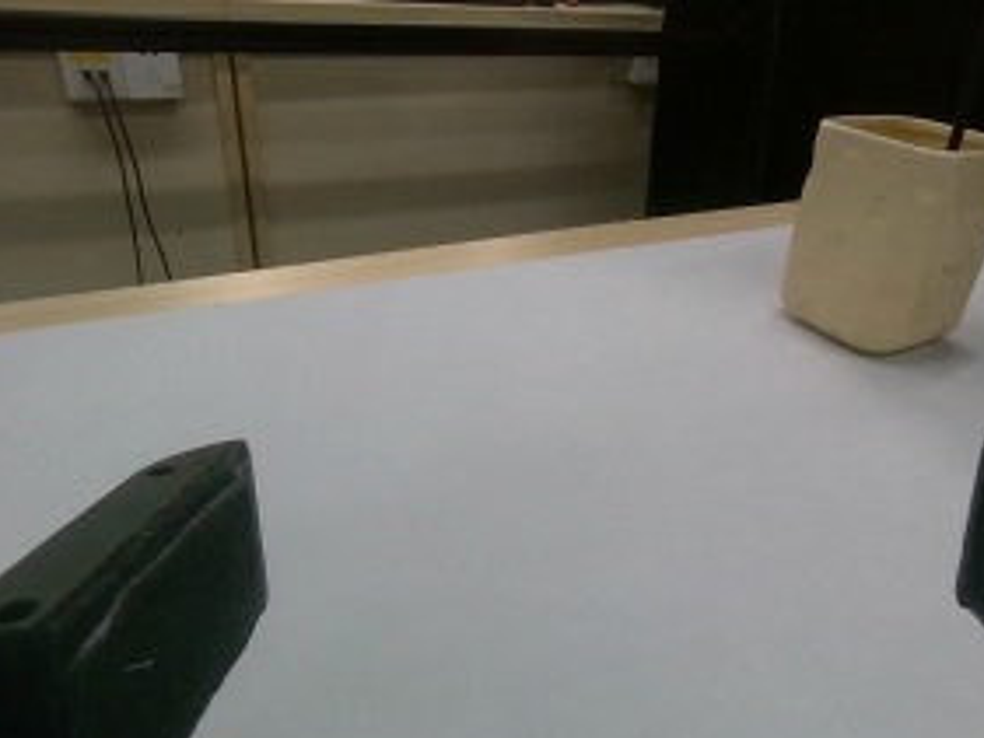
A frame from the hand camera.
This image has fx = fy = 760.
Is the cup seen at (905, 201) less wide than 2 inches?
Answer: No
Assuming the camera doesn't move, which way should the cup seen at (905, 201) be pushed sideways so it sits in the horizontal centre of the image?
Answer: left
